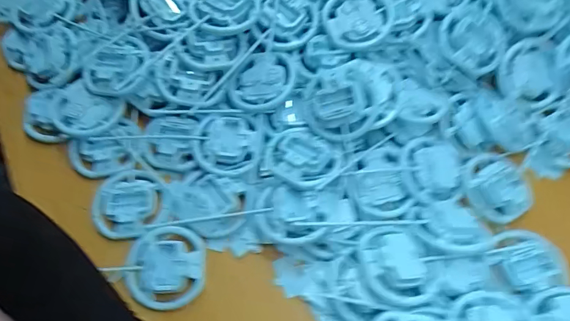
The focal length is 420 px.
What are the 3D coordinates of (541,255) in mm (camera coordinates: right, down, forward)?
(333, 122, 541)

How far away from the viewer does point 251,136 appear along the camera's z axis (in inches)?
23.16

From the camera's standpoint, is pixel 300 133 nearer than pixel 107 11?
Yes

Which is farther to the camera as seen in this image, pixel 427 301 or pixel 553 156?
pixel 553 156

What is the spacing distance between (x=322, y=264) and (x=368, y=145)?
0.18 m

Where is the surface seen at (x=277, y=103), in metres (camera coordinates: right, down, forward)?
(-0.010, -0.082, 0.607)

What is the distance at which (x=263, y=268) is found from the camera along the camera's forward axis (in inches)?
22.04

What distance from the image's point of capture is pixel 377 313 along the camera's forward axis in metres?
0.50

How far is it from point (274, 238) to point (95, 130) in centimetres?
31.6

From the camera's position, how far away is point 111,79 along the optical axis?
62.2 cm

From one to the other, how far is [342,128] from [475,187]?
0.666 ft

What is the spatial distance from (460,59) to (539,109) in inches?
6.07

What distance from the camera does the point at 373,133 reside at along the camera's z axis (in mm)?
618

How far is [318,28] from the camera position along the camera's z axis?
24.81 inches

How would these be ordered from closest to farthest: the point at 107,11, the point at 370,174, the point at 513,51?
the point at 370,174, the point at 513,51, the point at 107,11

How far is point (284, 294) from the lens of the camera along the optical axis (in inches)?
21.54

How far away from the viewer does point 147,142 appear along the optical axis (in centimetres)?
61.3

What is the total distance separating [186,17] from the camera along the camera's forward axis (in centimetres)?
64.9

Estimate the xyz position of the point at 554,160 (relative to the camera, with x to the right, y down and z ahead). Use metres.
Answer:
(0.402, 0.000, 0.623)

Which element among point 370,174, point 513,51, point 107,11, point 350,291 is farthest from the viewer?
point 107,11

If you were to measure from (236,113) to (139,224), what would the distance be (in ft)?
0.68

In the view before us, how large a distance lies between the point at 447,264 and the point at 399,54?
0.31m

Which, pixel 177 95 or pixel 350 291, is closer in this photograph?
pixel 350 291
